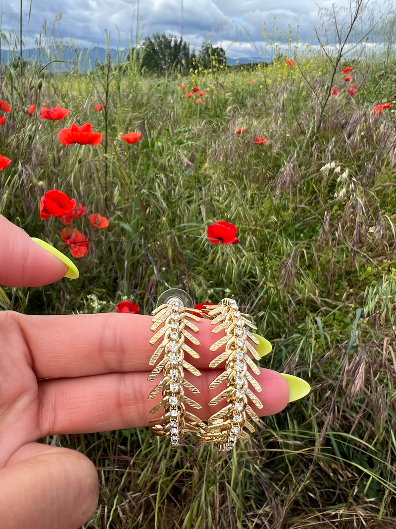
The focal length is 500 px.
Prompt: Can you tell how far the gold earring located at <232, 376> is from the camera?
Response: Roughly 5.4 inches from the viewpoint.

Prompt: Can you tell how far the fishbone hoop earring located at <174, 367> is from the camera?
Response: Roughly 5.4 inches from the viewpoint.

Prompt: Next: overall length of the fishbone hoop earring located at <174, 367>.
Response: close to 1.7 inches

